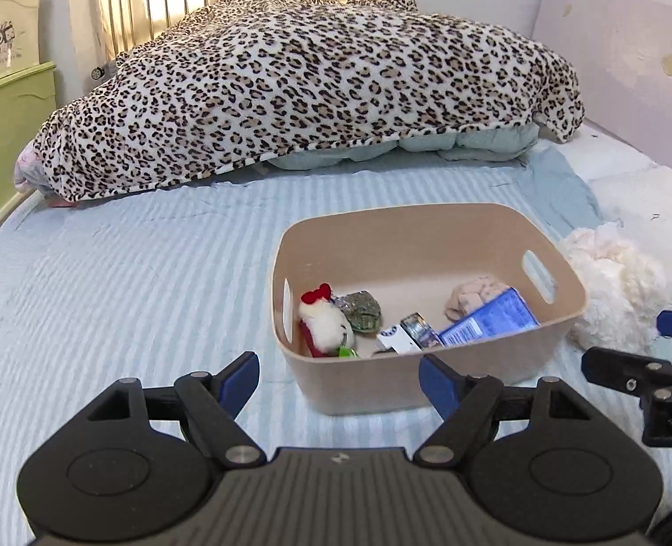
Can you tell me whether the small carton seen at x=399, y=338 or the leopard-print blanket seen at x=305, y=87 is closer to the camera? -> The small carton.
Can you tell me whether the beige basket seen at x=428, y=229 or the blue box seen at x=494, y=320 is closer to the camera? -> The blue box.
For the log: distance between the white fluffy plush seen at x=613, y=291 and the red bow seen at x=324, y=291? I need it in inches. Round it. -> 14 inches.
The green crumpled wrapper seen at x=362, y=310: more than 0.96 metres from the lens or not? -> Nope.
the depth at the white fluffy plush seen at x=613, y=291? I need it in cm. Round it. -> 29 centimetres.
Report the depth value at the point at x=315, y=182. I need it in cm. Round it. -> 68 centimetres.
